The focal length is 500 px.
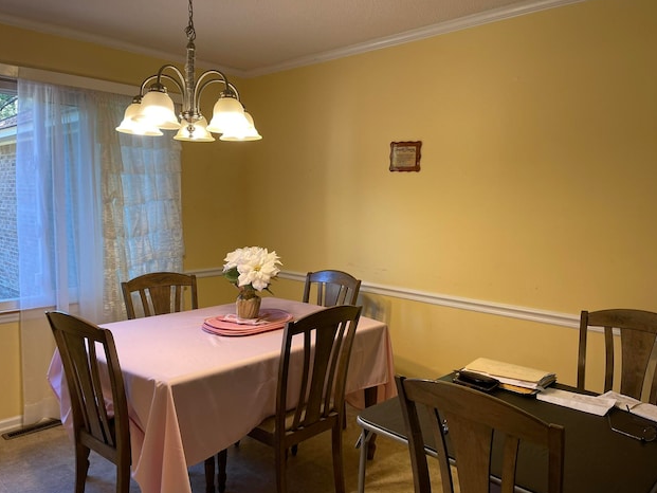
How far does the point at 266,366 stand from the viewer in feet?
6.60

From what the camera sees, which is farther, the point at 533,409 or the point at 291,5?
the point at 291,5

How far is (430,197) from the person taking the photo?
300cm

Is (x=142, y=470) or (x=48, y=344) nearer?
(x=142, y=470)

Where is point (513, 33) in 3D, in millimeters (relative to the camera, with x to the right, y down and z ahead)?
(964, -1110, 2618)

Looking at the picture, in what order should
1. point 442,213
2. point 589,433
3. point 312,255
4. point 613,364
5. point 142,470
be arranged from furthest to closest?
point 312,255
point 442,213
point 613,364
point 142,470
point 589,433

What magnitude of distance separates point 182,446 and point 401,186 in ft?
6.58

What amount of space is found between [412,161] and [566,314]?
4.03ft

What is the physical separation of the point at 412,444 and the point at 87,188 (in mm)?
2658

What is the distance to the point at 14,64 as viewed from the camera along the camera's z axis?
2839 millimetres

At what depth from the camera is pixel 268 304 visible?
2901mm

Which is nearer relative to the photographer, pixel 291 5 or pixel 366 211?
pixel 291 5

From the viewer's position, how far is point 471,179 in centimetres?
282

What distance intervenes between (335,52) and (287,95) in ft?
1.84

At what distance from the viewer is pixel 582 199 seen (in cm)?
244

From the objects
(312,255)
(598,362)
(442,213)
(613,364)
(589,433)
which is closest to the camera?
(589,433)

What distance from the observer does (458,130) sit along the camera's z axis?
2.85 meters

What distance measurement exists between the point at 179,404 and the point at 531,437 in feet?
3.86

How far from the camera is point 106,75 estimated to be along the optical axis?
320cm

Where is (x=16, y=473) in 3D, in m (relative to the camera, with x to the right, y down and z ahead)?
(-1.55, 1.13, 2.51)

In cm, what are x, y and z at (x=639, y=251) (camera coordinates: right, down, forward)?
(142, 2, 229)

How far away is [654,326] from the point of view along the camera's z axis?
193cm

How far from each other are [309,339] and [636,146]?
1710 millimetres
